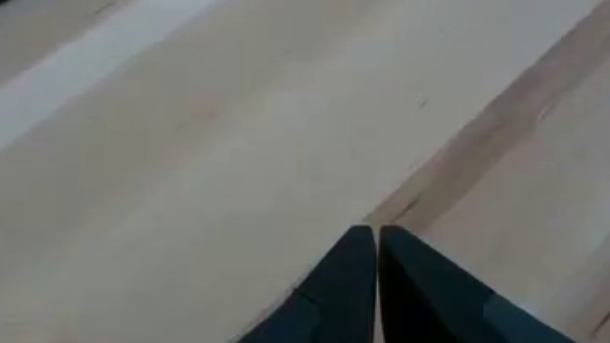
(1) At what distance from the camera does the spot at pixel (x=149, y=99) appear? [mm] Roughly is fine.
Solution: 169 mm
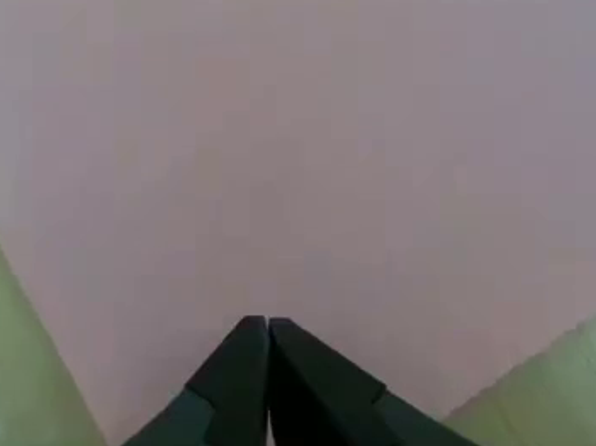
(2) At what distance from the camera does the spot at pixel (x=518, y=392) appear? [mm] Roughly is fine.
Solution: 121 mm
